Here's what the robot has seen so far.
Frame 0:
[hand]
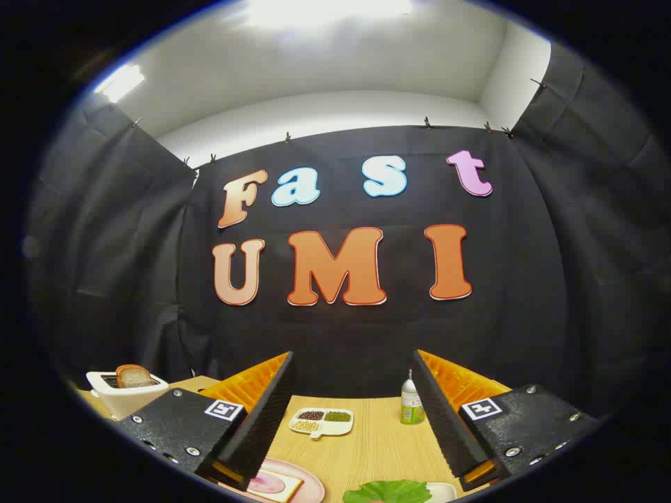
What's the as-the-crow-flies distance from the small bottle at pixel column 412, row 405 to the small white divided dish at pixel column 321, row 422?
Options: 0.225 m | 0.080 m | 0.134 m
0.225 m
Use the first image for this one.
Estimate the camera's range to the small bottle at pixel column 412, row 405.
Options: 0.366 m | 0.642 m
0.366 m
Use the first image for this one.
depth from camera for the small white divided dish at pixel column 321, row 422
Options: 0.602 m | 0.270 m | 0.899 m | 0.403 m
0.403 m
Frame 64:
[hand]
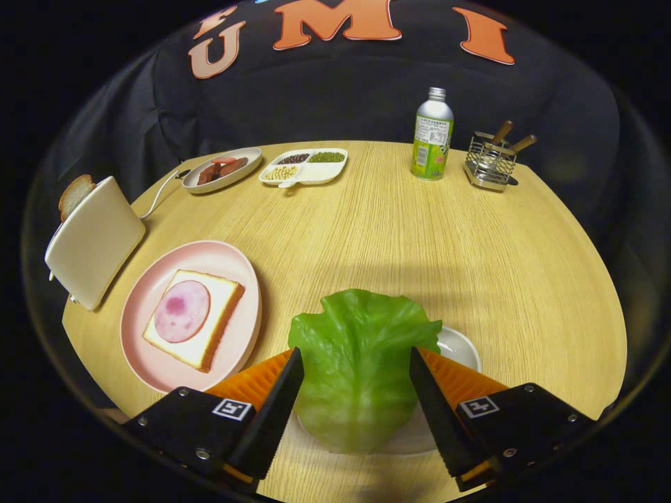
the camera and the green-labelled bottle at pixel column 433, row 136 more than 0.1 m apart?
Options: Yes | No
Yes
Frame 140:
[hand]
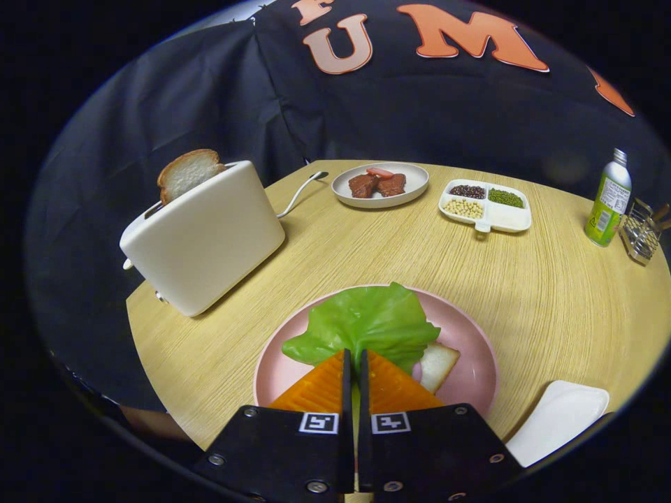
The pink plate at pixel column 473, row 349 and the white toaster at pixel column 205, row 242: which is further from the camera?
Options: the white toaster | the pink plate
the white toaster
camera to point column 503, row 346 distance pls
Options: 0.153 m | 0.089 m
0.153 m
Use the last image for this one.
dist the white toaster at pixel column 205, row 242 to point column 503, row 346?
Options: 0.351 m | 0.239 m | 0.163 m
0.351 m
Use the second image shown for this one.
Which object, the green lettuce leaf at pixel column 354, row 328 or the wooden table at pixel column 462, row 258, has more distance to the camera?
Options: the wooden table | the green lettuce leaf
the wooden table
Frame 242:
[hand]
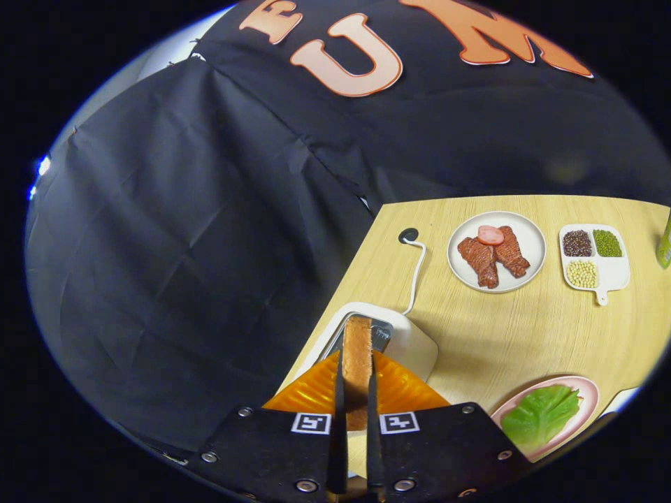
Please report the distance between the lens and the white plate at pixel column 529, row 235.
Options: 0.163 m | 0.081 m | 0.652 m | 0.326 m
0.326 m
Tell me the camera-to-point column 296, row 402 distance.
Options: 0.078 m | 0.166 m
0.078 m
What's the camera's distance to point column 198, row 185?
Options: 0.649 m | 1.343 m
0.649 m
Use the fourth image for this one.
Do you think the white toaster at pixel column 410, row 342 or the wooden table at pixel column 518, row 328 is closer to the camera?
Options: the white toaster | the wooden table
the white toaster
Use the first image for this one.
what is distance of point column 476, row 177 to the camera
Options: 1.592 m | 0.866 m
0.866 m
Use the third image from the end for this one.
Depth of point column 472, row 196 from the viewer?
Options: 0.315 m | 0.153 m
0.315 m
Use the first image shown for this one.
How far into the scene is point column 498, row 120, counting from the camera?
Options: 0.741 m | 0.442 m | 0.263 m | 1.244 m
1.244 m
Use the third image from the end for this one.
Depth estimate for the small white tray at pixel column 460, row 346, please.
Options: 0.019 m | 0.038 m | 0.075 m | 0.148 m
0.148 m
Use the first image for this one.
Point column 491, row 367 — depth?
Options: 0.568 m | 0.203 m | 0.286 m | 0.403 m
0.568 m
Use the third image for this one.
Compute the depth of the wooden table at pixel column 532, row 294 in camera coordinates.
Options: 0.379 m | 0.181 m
0.181 m
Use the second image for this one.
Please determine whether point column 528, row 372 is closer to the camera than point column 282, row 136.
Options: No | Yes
Yes
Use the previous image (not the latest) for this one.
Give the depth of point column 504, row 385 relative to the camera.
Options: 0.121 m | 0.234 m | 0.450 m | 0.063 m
0.121 m
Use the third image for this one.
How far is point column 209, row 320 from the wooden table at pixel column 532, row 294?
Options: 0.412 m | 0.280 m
0.412 m
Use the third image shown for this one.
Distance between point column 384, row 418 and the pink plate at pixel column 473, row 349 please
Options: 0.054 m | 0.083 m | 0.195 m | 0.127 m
0.127 m
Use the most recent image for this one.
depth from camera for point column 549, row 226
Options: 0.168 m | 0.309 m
0.309 m
